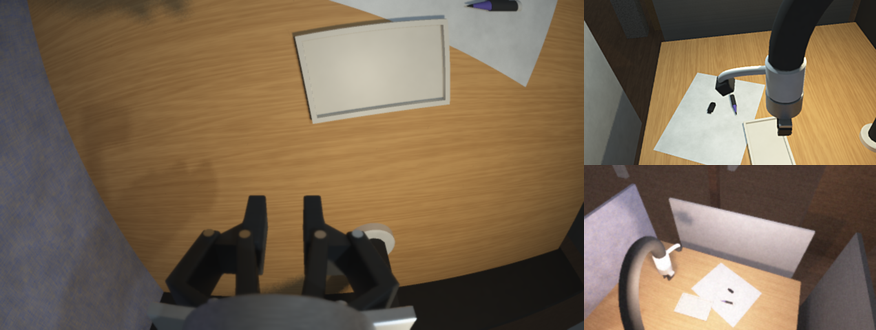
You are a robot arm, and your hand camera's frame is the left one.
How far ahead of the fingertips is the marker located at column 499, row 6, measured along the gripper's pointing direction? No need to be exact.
22 centimeters ahead.
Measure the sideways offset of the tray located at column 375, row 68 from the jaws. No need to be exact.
Best guess: 11 centimeters to the right.
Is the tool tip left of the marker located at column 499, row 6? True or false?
true
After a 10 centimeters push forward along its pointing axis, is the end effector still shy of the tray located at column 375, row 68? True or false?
true
